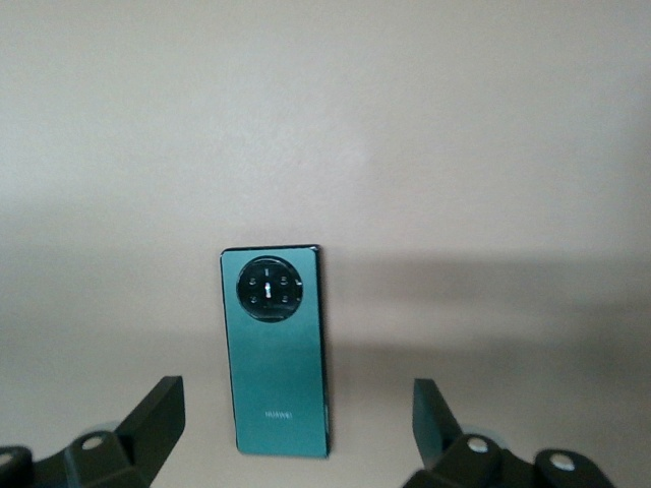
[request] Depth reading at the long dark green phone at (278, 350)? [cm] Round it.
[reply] The depth of the long dark green phone at (278, 350) is 28 cm.
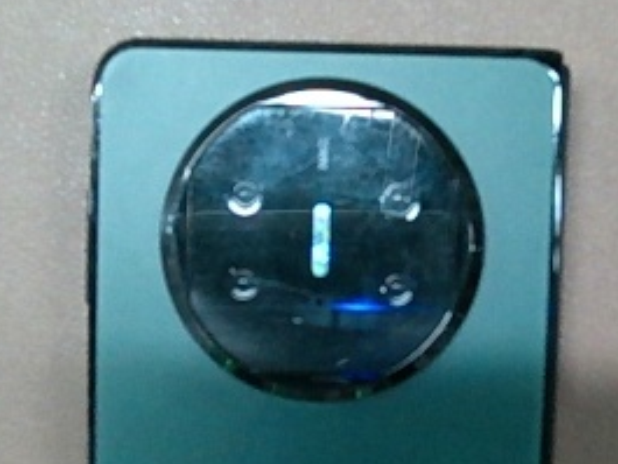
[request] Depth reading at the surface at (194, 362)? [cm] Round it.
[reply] The depth of the surface at (194, 362) is 14 cm.
